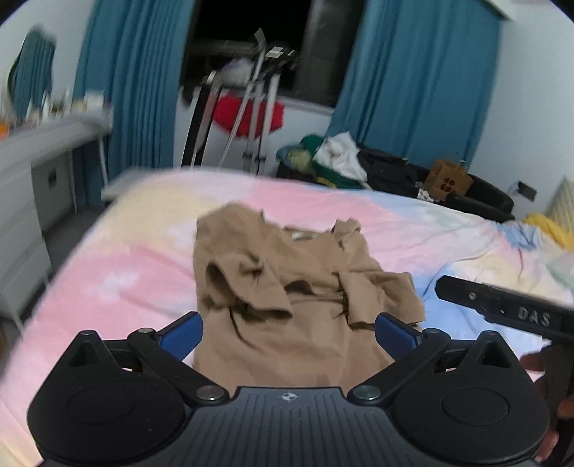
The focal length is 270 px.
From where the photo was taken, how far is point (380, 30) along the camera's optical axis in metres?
1.271

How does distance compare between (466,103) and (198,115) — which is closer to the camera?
(198,115)

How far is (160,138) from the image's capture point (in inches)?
59.32

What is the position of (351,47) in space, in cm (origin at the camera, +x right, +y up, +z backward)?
(46.1, 148.9, -151.6)

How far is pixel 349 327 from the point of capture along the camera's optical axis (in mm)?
290

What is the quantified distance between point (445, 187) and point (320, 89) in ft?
3.842

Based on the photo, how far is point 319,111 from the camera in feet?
5.415

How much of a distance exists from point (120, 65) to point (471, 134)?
2.764 m

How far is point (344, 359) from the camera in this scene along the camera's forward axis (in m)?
0.247

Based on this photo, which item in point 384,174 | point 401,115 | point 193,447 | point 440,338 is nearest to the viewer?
point 193,447

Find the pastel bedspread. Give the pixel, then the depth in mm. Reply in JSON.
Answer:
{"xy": [107, 272], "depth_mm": 299}

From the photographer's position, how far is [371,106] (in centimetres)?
159.0

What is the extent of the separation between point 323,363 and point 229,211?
0.774 feet

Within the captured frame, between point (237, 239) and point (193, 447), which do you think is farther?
point (237, 239)

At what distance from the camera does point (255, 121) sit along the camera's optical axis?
127.9 cm

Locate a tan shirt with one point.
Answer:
(287,283)

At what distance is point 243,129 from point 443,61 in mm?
1638

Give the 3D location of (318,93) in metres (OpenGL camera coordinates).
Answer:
(0.211, 1.139, -1.698)

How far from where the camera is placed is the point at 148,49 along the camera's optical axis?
117.0 centimetres
